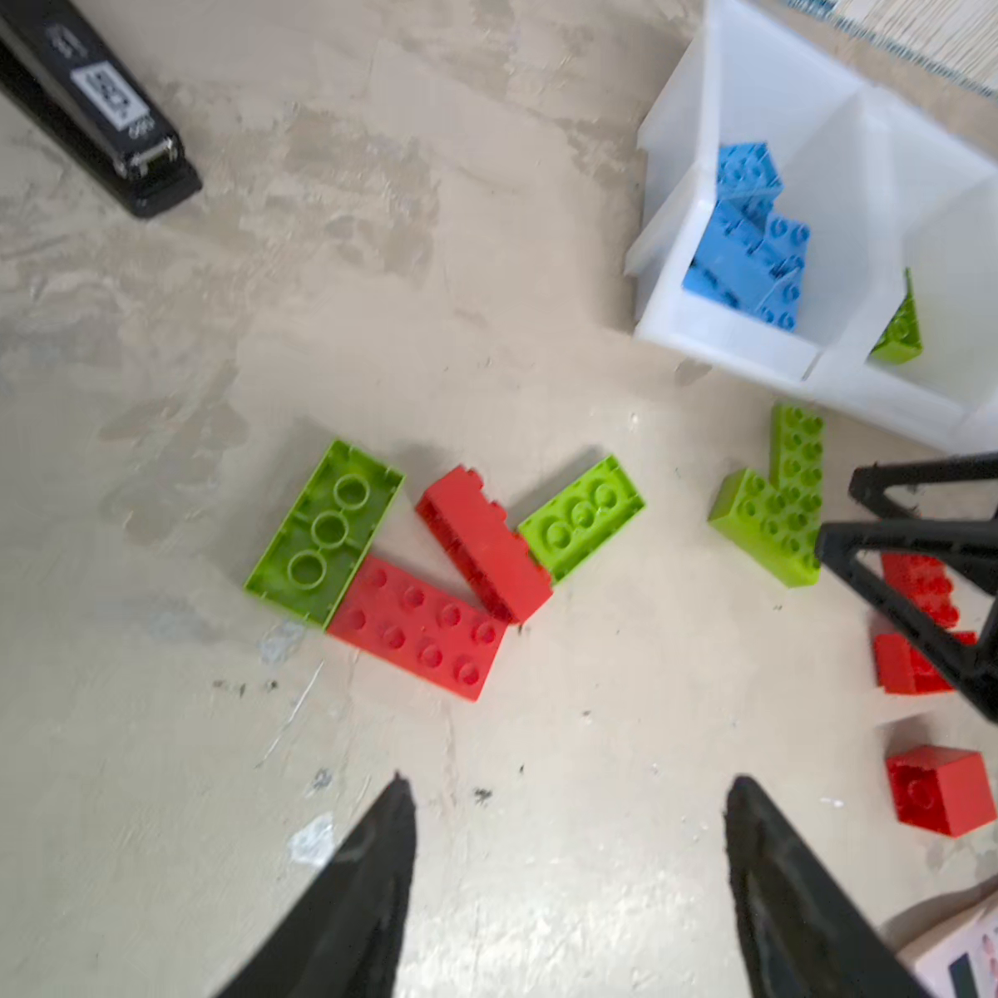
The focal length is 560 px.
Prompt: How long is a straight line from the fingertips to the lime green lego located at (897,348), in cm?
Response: 38.6 cm

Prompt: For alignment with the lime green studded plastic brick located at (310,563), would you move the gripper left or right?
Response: Left

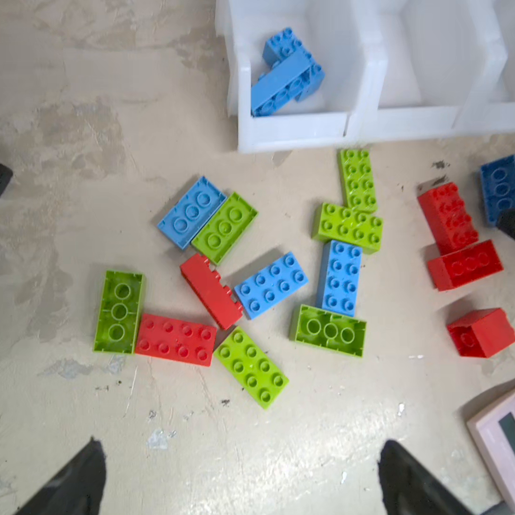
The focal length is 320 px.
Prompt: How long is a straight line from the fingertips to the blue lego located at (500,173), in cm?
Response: 40.4 cm

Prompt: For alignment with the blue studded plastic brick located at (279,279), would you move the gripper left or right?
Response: Right

